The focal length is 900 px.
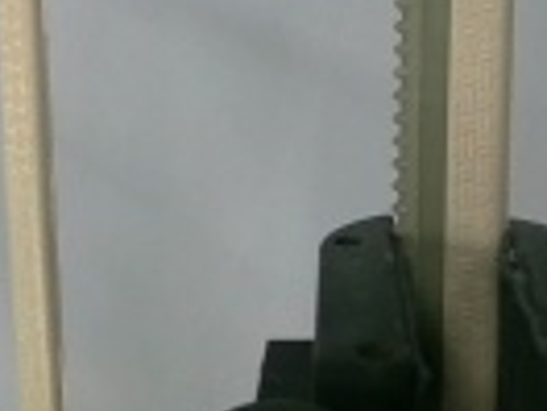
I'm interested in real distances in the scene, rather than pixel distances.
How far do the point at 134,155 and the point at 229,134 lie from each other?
22 mm

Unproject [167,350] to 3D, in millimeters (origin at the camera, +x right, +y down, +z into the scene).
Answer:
(-20, 29, 180)

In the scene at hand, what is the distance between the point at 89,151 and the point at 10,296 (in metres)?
0.036

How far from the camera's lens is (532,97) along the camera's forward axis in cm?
15.3

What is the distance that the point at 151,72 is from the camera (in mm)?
188

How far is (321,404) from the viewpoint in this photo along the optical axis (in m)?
0.073

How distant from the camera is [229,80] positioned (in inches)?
7.08

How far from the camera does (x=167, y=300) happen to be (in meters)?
0.181

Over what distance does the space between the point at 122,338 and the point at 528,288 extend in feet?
0.379

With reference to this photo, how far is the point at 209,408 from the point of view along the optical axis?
0.174 meters

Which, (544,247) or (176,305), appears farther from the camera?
(176,305)

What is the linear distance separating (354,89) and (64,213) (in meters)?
0.068

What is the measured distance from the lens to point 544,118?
15.1 cm

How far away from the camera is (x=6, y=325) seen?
7.79 inches

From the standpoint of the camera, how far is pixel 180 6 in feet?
0.613

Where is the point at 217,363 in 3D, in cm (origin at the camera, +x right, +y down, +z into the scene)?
(-1.0, 3.0, 17.4)

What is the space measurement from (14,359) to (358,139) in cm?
8.8

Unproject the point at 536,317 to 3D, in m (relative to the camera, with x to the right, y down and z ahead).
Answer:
(0.024, 0.010, 0.080)

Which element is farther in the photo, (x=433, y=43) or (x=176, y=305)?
(x=176, y=305)
